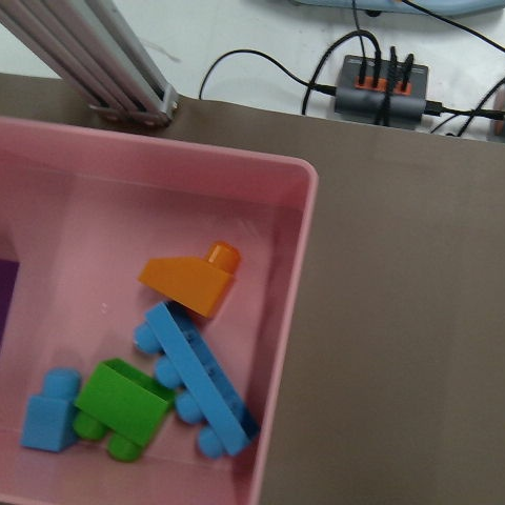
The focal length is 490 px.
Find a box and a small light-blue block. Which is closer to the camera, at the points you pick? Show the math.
Box: pixel (82, 204), depth ≈ 41.9 cm
Small light-blue block: pixel (49, 416), depth ≈ 37.0 cm
Compare the depths: 37.0 < 41.9
Closer to the camera: small light-blue block
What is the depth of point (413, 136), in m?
0.420
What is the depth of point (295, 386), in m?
0.394
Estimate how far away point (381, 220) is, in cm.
41.0
